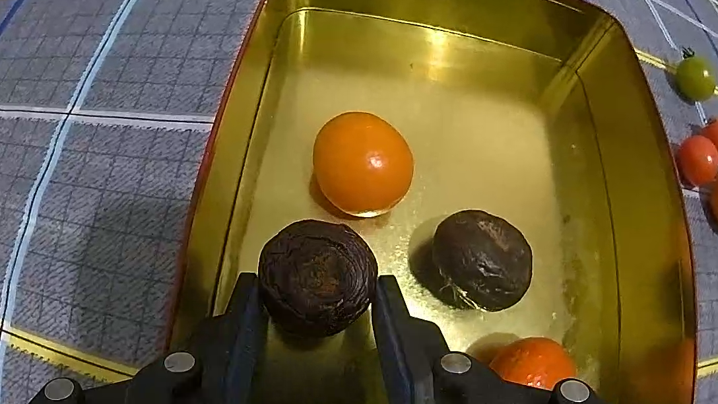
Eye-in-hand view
Test: the orange fruit at (363, 160) width greater than 2 centimetres? Answer: Yes
From where this photo was taken, how far away is the orange fruit at (363, 160)? Answer: Roughly 13.3 centimetres
what is distance of the dark round fruit at (319, 273) to the camera Answer: Roughly 10.9 centimetres
In the actual world, the orange fruit at (363, 160) is how far from the dark round fruit at (319, 273)? Answer: Roughly 4.3 centimetres
